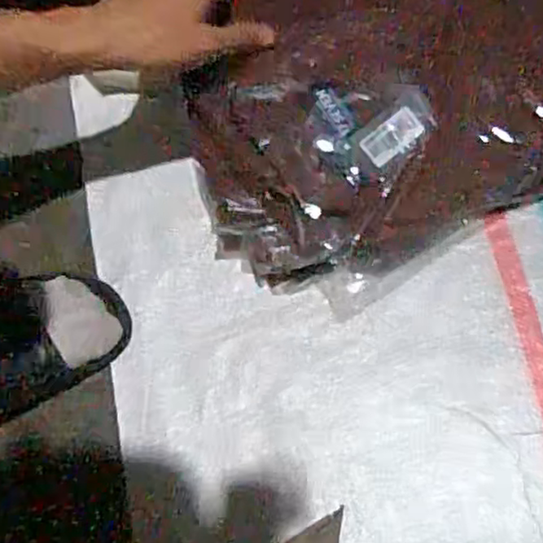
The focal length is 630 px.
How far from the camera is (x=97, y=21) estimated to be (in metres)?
0.469

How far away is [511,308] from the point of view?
531 mm

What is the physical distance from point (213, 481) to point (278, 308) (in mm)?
155

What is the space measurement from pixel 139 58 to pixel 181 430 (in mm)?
288

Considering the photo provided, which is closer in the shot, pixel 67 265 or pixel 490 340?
pixel 490 340

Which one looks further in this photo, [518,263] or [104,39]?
[518,263]

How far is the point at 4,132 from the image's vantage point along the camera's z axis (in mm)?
642

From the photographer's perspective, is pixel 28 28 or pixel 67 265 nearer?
pixel 28 28

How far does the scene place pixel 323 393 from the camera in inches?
21.01

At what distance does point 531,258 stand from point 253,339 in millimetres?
257

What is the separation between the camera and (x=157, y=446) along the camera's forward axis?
53.6cm

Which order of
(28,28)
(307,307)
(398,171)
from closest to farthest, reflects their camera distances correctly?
(28,28), (398,171), (307,307)

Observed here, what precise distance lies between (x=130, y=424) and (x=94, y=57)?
0.925 ft

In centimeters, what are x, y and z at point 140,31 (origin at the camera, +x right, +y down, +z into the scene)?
(-8.6, -16.3, 47.6)

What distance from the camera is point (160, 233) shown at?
599 millimetres

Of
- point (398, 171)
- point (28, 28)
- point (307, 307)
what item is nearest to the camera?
point (28, 28)

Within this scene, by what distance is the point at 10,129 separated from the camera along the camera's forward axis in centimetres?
64.2

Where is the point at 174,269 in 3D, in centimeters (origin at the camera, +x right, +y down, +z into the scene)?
(-8.2, 0.0, 58.8)

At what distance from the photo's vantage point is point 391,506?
489 mm

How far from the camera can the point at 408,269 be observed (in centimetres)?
55.4

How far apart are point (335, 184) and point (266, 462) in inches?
9.21

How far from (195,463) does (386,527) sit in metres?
0.165

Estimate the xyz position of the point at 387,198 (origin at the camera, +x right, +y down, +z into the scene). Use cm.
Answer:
(9.5, -5.8, 51.1)
